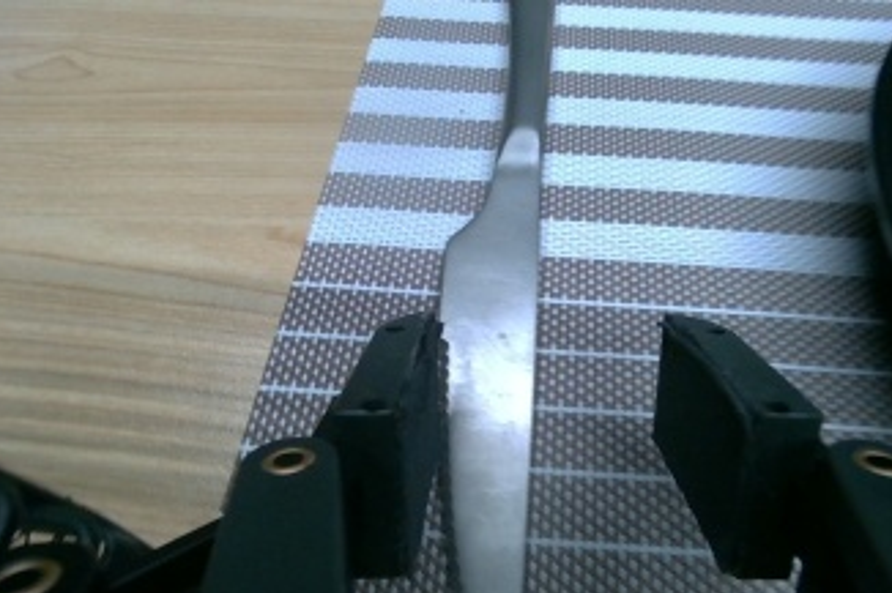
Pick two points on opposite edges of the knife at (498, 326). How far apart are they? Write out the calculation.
True span ≈ 1.9 cm
Endpoints: (445, 324), (535, 328)
Apparent span = √((535 − 445)² + (328 − 324)²) = 90 px
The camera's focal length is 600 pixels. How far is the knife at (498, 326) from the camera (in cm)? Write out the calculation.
Depth = focal length × true span ÷ apparent span = 600 × 1.9 ÷ 90 = 12.7 cm
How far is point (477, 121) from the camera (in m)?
0.159
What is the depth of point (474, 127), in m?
0.158
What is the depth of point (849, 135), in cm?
15.6
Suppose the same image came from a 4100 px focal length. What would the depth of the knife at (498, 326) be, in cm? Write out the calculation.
Depth = focal length × true span ÷ apparent span = 4100 × 1.9 ÷ 90 = 86.6 cm
